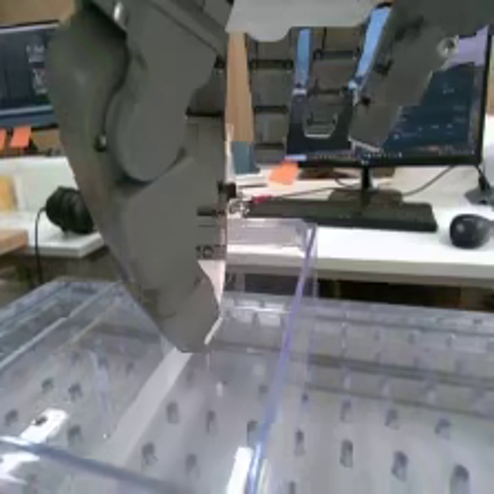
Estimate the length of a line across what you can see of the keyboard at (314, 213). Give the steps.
True size ≈ 42.7 cm
Edges: (250, 211), (433, 218)
Apparent size = √((433 - 250)² + (218 - 211)²) = 183 px
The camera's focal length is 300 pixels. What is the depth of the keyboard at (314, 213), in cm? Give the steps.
Distance from the camera = focal length · true size / apparent size = 300 · 42.7 / 183 = 70.0 cm
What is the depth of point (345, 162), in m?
0.875
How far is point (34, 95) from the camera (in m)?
1.331
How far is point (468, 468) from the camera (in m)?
0.138
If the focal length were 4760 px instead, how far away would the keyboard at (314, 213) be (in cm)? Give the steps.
Distance from the camera = focal length · true size / apparent size = 4760 · 42.7 / 183 = 1110.7 cm
